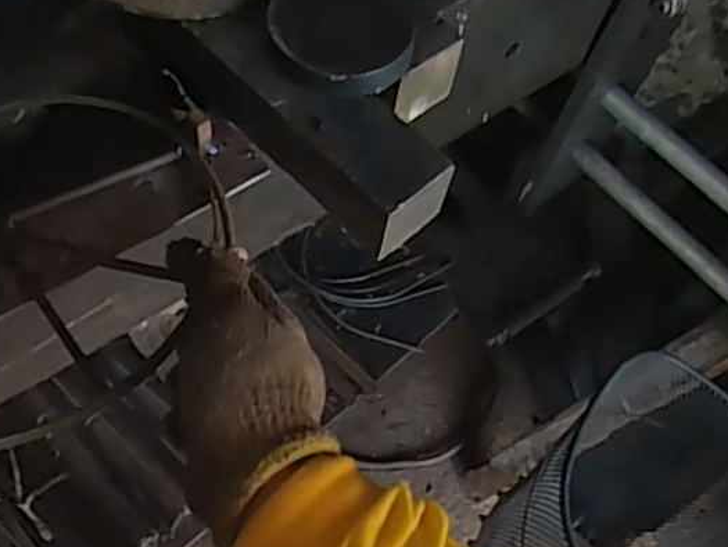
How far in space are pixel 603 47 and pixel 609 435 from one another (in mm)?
604

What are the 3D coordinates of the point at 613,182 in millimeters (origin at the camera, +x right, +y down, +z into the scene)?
(267, -97, 864)

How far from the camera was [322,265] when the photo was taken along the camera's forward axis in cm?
104.0

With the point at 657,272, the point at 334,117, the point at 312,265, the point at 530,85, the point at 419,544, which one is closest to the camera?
the point at 419,544

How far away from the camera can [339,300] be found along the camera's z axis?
1.040 m

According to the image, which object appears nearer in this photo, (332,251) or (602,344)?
(332,251)

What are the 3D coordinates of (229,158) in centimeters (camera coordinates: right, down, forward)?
(-7.6, -6.5, 44.8)

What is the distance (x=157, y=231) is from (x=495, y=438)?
1056mm

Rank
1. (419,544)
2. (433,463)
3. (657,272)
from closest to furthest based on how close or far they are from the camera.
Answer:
(419,544), (657,272), (433,463)

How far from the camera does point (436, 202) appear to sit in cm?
44.2

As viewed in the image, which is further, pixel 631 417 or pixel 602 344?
pixel 602 344

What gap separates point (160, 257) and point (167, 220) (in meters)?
0.021

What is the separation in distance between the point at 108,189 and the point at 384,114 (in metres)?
0.155

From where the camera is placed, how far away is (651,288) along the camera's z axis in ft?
3.866

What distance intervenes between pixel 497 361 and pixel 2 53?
99.8 cm

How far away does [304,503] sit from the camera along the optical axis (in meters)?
0.315

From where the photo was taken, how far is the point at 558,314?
1281 millimetres

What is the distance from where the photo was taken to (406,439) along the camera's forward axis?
135.7 cm

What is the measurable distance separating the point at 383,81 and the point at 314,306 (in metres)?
0.627

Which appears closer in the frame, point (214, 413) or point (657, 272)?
point (214, 413)

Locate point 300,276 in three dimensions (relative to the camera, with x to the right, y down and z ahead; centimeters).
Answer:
(-8.2, 0.4, 102.6)

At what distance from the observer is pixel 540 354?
1320 mm

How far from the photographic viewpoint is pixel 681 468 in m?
1.042
